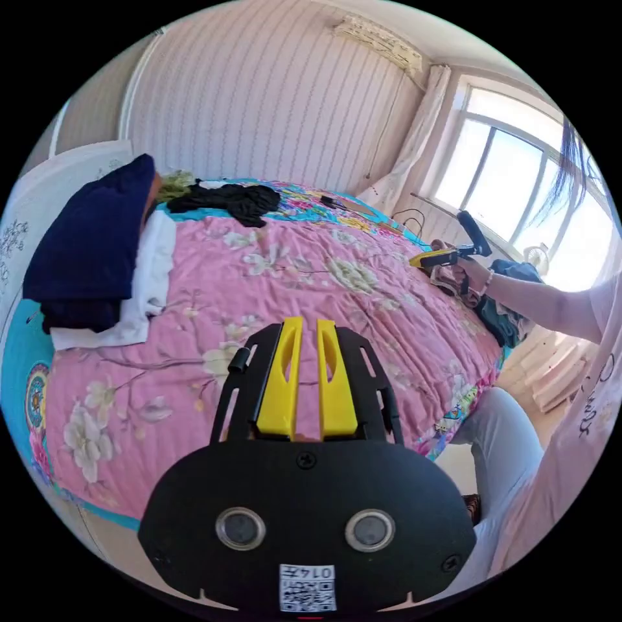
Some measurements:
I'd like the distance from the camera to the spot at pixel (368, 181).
170.7 centimeters
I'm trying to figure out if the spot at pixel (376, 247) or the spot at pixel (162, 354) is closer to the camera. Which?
the spot at pixel (162, 354)
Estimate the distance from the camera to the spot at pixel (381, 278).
56.0 centimeters
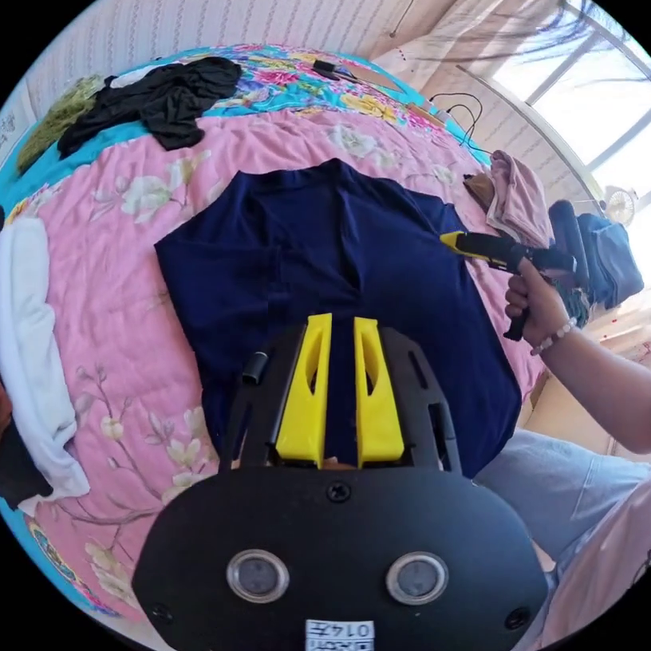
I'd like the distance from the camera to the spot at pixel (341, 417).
24.0 centimeters
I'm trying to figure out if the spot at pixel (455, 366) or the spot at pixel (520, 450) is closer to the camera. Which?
the spot at pixel (455, 366)
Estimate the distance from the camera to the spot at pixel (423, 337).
29.4 centimeters
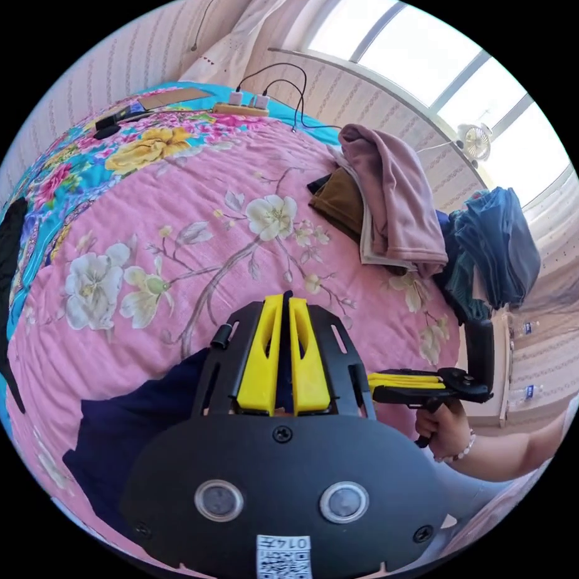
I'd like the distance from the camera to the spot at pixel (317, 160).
36.7 centimeters
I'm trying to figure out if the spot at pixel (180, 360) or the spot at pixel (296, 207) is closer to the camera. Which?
the spot at pixel (180, 360)
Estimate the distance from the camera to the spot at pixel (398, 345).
26.1 centimeters
